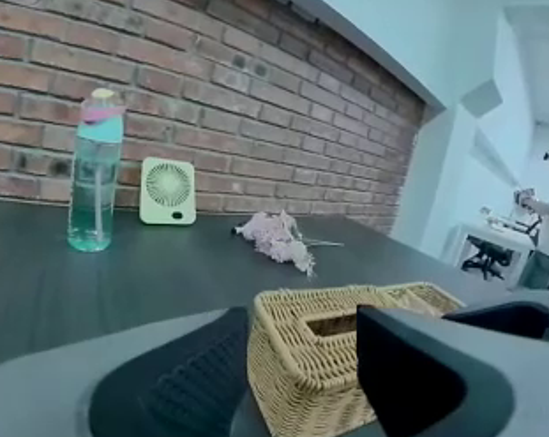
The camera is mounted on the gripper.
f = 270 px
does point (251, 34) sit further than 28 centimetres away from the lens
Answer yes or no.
Yes.
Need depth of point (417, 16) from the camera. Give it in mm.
812 millimetres.
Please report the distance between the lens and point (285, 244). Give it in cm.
58.3 centimetres.
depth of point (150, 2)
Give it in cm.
48.8 centimetres.
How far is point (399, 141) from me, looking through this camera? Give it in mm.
1250 millimetres.
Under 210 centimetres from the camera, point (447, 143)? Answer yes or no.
Yes.
